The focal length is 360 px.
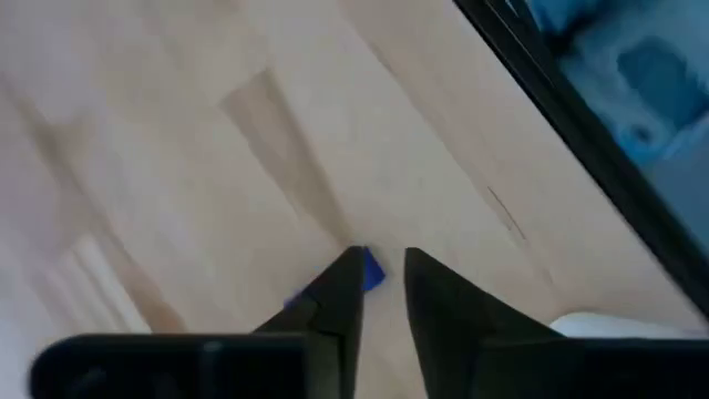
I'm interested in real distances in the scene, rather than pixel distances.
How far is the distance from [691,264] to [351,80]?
0.194 metres

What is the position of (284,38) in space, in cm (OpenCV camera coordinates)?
(-3.9, -8.8, 19.0)

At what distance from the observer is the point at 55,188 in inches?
7.30

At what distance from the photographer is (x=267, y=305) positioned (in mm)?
178

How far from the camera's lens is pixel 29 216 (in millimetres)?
184

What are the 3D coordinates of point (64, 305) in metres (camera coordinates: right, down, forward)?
(-0.148, 0.052, 0.180)

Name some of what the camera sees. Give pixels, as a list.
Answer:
- small purple-blue eraser [368,269]

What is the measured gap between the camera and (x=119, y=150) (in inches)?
7.34

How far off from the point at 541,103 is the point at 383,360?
0.153m

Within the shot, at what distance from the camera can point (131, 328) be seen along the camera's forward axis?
0.178 metres

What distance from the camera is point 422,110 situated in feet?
0.609

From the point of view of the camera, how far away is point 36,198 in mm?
185

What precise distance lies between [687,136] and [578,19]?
8.2cm

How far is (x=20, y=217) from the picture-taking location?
0.184 meters

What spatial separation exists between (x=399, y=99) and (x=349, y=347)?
0.148m
